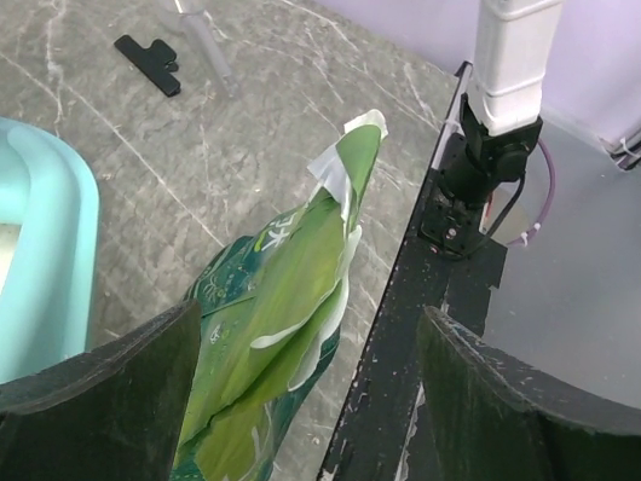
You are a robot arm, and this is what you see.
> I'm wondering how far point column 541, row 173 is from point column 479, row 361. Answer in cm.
66.4 centimeters
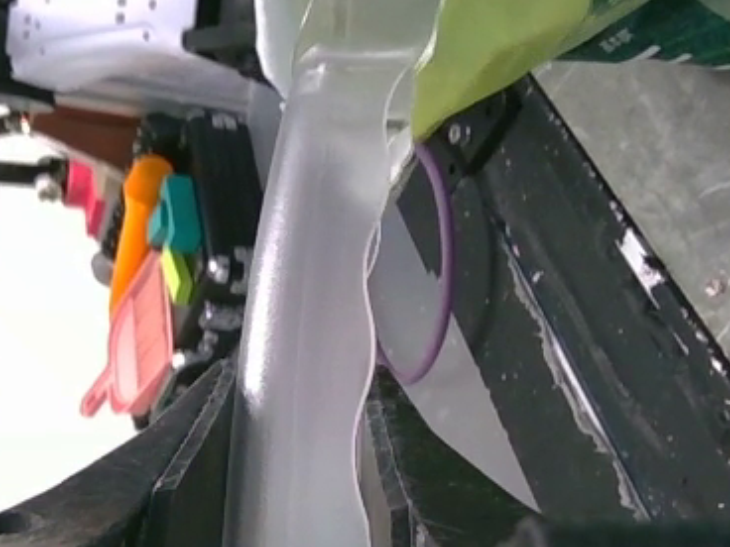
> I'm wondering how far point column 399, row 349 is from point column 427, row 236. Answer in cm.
7.4 centimeters
